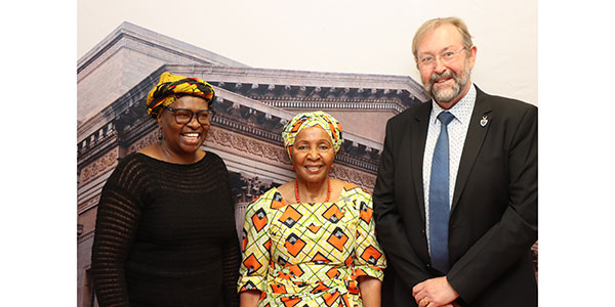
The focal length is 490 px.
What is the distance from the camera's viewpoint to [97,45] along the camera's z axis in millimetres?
3367

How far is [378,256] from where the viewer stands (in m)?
2.91

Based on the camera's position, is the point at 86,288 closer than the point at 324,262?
No

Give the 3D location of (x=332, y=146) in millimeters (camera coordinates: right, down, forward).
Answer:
(149, -39, 2930)

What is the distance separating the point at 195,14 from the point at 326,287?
204 centimetres

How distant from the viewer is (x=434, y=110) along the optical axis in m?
2.87

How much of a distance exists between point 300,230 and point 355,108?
111 centimetres

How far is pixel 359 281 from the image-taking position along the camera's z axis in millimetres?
2949

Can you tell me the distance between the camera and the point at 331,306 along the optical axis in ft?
8.95

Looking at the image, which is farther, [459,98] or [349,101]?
[349,101]

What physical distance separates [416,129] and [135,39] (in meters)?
1.98

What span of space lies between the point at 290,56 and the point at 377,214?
1.32 metres

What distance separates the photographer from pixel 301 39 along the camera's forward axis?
11.5 feet

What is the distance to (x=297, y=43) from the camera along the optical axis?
3.50 meters

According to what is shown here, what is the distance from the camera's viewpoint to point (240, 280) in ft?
9.62

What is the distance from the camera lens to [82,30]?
3355mm

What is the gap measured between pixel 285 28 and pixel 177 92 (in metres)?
1.10

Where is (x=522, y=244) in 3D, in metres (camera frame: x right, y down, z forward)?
(1.08, 0.46, 2.50)

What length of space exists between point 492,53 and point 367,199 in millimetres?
1439

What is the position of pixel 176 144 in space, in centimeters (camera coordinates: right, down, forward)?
(-72, -5, 274)
